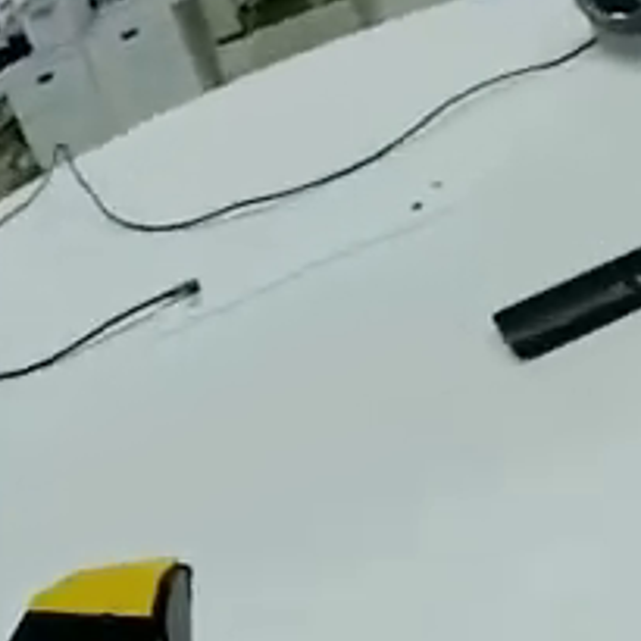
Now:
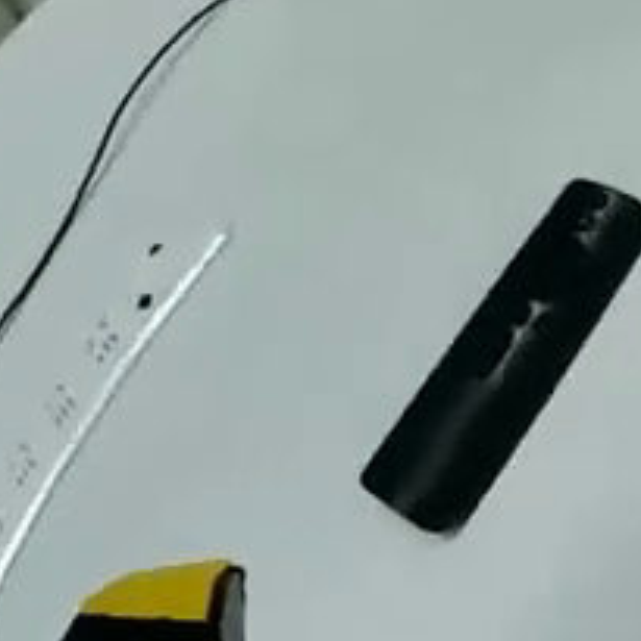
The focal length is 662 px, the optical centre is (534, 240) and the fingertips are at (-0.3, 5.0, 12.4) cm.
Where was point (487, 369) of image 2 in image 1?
[595, 294]
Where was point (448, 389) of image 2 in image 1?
[568, 294]
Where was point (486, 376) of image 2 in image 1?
[594, 297]
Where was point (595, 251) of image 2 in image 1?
out of view
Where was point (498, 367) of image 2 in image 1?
[602, 296]
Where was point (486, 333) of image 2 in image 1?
[603, 276]
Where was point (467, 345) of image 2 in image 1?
[590, 278]
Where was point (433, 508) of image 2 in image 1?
[525, 343]
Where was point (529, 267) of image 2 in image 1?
out of view
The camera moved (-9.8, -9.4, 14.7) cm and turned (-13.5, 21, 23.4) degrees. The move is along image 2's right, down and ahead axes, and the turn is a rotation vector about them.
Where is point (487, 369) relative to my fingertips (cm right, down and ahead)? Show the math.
In image 1: (595, 294)
Lens distortion: small
Without the rotation = (595, 294) rotated by (13.5, -21, -23.4) degrees = (337, 160)
Parallax in y = 160 - 369 = -209 px
Pixels from centre = 160 - 240 = -80 px
Depth = (focal length · move down - pixels from centre · move ahead) / parallax = (662 · (-9.4) - (-80) · 14.7) / (-209) = (-6222.8 - (-1176)) / (-209) = -5046.8 / (-209) = 24.1 cm
Right of the camera = (x - centre x) · depth / focal length = (487 - 534) · 24.1 / 662 = -1.7 cm
Down from the camera = (y - centre y) · depth / focal length = (369 - 240) · 24.1 / 662 = 4.7 cm
From the fingertips = (right, down, depth) - fingertips = (-1.7, 4.7, 24.1) - (-0.3, 5.0, 12.4) = (-1.4, -0.3, 11.7) cm
Between the fingers? no
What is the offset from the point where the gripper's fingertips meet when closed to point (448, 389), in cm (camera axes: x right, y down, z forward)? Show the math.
In image 1: (568, 294)
Lens distortion: small
Without the rotation = (568, 294) rotated by (13.5, -21, -23.4) degrees = (310, 171)
Parallax in y = 171 - 389 = -218 px
Pixels from centre = 171 - 240 = -69 px
Depth = (focal length · move down - pixels from centre · move ahead) / parallax = (662 · (-9.4) - (-69) · 14.7) / (-218) = (-6222.8 - (-1014.3)) / (-218) = -5208.5 / (-218) = 23.9 cm
Right of the camera ≈ -3.2 cm
Down from the camera ≈ 5.5 cm
From the fingertips = (right, down, depth) - fingertips = (-3.2, 5.5, 23.9) - (-0.3, 5.0, 12.4) = (-2.9, 0.5, 11.5) cm
Between the fingers? no
